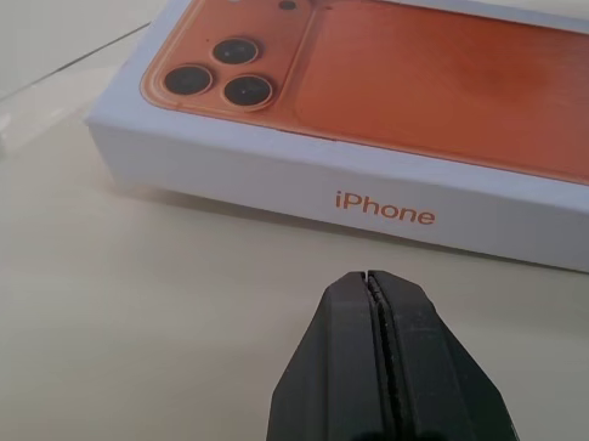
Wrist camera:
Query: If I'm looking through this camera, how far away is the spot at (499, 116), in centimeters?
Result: 13.9cm
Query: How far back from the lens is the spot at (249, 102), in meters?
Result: 0.145m
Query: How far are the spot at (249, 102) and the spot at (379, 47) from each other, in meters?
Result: 0.049m
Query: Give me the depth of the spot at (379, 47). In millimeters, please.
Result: 160mm
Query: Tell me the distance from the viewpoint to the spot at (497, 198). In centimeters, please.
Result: 12.5cm
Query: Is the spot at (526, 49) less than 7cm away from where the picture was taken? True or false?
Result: false
